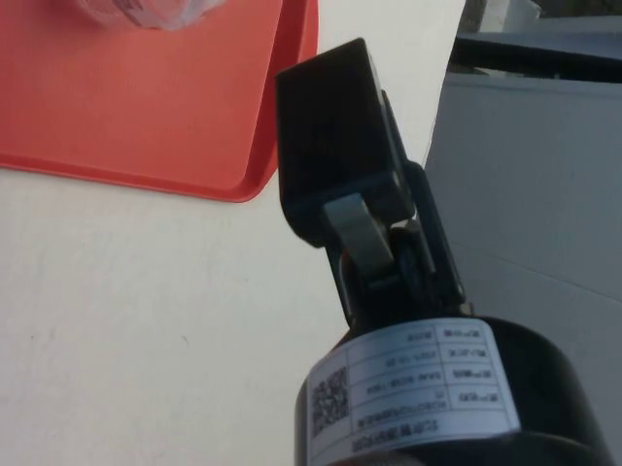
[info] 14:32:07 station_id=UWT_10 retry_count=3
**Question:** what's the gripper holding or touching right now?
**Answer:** nothing that i can see

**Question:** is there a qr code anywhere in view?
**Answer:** yes, there's one on the printed label.

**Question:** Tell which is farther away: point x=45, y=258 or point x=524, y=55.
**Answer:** point x=524, y=55

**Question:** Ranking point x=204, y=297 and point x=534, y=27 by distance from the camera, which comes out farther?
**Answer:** point x=534, y=27

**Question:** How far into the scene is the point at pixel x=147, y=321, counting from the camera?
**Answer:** 0.586 meters

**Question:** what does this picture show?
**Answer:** a black robot gripper over a white surface, with part of a red tray and something clear on it at the top left.

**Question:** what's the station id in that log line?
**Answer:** UWT_10

